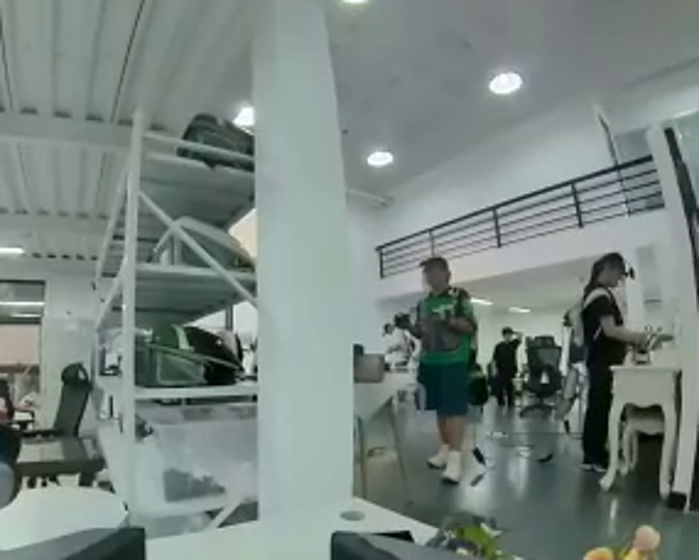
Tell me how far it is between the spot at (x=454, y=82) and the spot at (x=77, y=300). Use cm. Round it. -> 638 centimetres
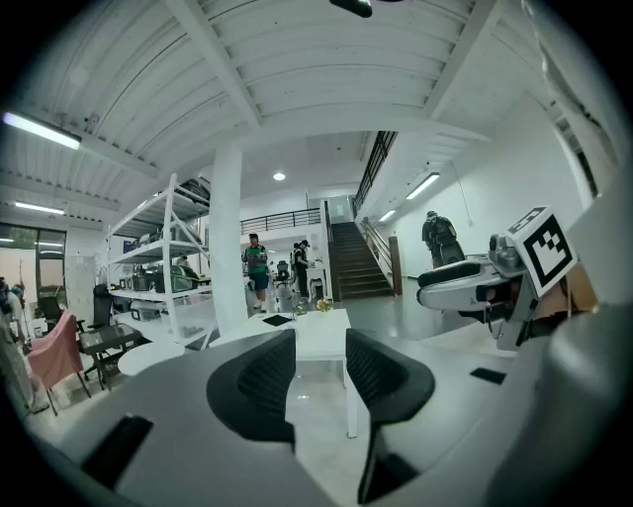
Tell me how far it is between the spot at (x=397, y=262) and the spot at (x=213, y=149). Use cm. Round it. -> 362 centimetres
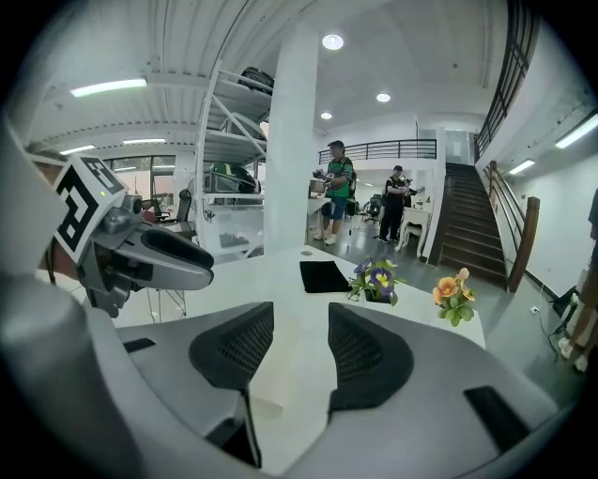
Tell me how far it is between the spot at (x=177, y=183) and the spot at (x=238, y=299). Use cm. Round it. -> 576 centimetres
